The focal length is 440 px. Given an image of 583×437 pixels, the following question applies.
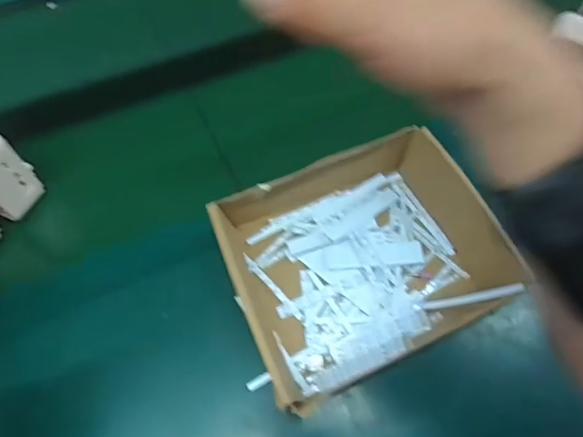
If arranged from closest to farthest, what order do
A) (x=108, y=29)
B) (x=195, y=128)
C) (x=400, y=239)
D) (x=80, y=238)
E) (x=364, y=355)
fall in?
(x=364, y=355), (x=400, y=239), (x=80, y=238), (x=195, y=128), (x=108, y=29)

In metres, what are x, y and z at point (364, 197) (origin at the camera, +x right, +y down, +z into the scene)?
(0.072, -0.021, 0.435)

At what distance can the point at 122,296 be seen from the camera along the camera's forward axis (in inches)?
18.55

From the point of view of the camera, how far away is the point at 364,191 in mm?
439

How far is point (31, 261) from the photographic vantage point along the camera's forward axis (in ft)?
1.442

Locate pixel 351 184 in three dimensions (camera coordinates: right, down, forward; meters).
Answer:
(0.060, -0.033, 0.437)

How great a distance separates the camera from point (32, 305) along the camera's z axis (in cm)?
42.0

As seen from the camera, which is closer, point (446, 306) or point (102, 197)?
point (446, 306)

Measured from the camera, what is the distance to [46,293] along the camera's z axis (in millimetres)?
434

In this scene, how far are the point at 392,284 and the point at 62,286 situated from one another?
1.073 feet

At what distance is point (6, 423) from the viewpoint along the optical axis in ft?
1.206

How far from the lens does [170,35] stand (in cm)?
61.3

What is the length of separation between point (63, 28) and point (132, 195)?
0.926 ft

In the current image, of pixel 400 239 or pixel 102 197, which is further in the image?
pixel 102 197

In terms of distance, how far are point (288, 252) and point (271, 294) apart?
0.141 feet

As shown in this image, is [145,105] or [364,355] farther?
[145,105]

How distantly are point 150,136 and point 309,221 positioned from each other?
0.735 ft

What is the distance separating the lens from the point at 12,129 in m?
0.451

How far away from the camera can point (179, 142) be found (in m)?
0.517

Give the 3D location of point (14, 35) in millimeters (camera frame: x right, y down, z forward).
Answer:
(-369, -244, 588)

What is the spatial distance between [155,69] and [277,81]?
5.63 inches

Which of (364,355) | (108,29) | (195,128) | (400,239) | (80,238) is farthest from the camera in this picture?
(108,29)

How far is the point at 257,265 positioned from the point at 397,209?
14.9cm
